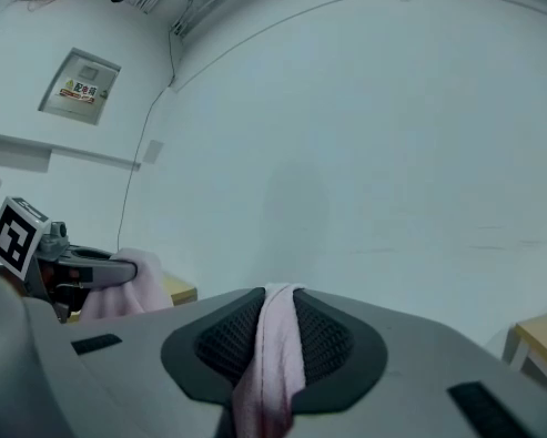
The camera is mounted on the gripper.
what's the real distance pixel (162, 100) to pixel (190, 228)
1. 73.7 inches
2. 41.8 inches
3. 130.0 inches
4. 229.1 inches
2.
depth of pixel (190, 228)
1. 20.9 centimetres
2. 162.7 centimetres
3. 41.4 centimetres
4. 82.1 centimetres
4.
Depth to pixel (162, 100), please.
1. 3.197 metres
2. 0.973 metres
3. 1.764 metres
2.
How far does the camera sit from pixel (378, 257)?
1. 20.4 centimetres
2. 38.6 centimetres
2.
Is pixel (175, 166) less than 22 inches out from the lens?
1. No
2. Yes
1.
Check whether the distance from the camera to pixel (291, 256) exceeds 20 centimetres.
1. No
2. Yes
2.
